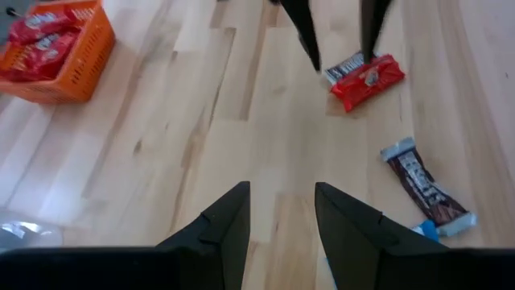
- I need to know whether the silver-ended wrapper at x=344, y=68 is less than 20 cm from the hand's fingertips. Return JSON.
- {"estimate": false}
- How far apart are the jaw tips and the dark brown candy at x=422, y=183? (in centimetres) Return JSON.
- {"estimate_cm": 18.3}
